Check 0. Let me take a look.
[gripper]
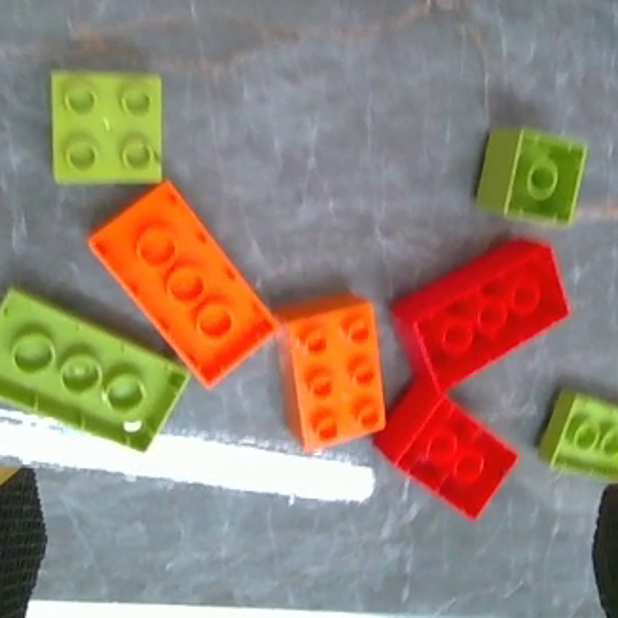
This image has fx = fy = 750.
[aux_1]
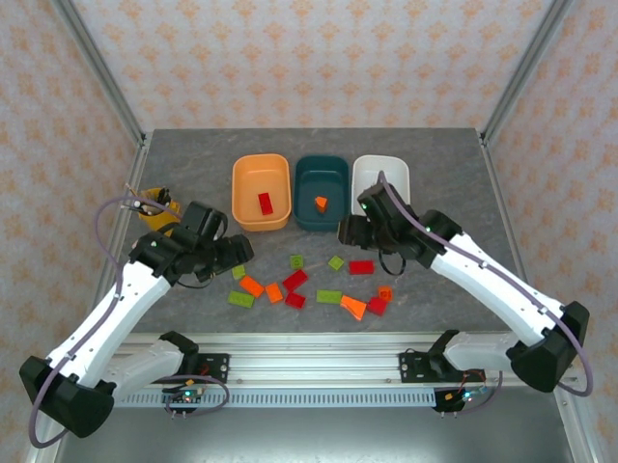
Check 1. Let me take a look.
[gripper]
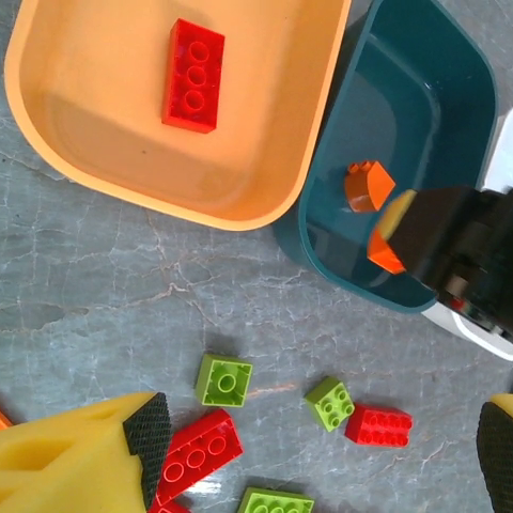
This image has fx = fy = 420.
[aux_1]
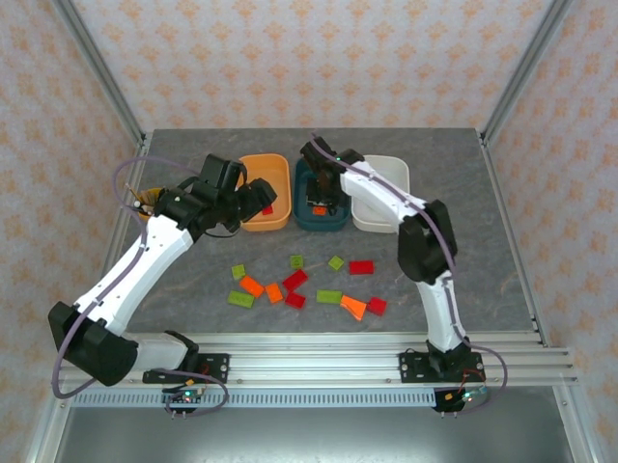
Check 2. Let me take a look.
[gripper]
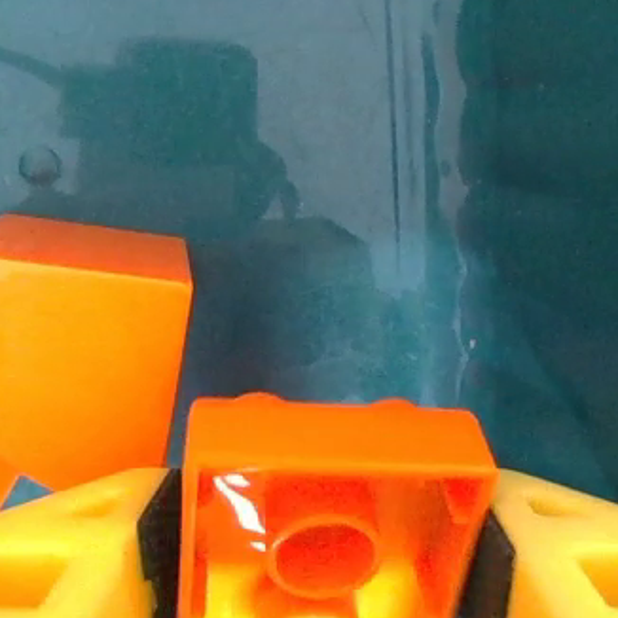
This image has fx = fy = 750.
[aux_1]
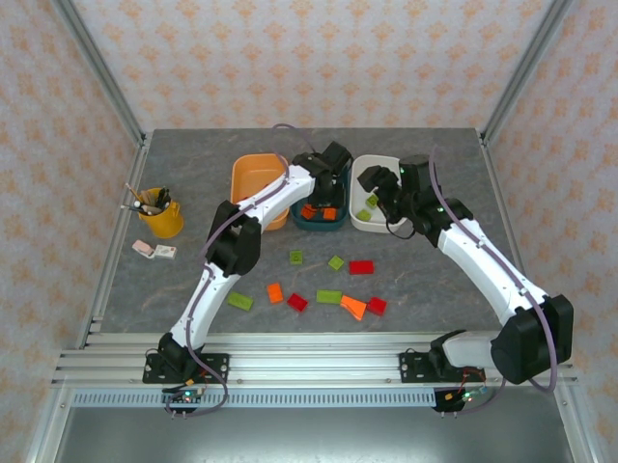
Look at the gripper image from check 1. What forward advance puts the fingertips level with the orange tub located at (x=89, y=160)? 189 mm
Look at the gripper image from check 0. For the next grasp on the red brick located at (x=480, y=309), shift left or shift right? right
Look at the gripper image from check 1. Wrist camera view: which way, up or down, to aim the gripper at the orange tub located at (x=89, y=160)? up
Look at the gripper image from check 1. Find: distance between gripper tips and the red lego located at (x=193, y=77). 249 mm
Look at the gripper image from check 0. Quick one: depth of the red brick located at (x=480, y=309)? 276 mm
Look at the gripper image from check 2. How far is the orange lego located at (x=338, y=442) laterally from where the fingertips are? 2 mm to the right
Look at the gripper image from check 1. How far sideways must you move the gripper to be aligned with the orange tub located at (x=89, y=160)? 147 mm to the left
